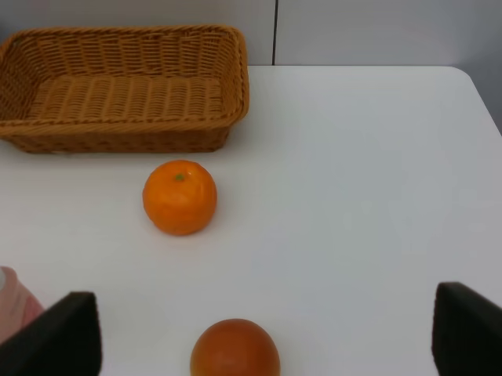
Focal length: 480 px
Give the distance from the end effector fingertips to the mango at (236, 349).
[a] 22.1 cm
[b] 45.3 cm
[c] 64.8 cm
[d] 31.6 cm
[a]
